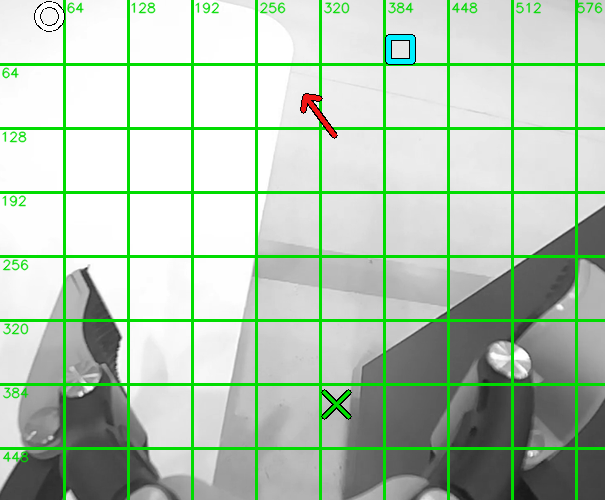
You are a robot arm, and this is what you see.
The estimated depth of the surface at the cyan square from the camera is 54 inches.
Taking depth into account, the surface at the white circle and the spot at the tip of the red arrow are 37 inches apart.
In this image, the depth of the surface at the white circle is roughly 12 inches.
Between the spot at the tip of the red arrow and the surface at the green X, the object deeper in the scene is the spot at the tip of the red arrow.
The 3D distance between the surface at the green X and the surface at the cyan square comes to 47 inches.
